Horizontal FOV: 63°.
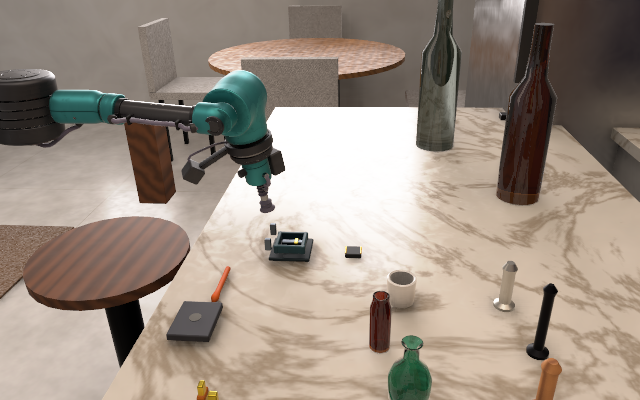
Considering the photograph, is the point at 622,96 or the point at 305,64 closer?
the point at 622,96

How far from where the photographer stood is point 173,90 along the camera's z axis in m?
3.53

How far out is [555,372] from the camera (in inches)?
20.43

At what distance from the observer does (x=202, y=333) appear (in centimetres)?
65.7

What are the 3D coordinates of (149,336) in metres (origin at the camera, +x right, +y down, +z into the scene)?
(-0.220, 0.177, 0.676)

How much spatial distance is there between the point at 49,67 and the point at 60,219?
2446 mm

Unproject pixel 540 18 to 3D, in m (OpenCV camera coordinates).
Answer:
(0.539, -0.444, 1.279)

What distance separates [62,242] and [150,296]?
3.649 ft

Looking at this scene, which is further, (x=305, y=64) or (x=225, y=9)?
(x=225, y=9)

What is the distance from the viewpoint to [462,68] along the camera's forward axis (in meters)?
4.45

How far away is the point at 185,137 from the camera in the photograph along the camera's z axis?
4.04 m

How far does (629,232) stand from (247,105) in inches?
26.53

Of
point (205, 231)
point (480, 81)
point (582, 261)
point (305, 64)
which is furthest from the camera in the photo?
point (305, 64)

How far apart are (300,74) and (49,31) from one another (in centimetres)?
341.2

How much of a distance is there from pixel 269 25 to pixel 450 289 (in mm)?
4073

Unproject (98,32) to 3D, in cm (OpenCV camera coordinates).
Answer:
(-195.0, -147.5, 460.3)

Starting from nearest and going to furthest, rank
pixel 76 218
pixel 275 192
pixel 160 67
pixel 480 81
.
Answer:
pixel 275 192
pixel 480 81
pixel 76 218
pixel 160 67

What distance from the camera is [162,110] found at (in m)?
0.68

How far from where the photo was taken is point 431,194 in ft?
3.39

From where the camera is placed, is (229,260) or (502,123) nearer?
(229,260)

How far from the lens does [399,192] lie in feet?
3.43

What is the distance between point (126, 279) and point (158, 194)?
19.5 centimetres

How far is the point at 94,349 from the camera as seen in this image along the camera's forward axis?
2.01 meters
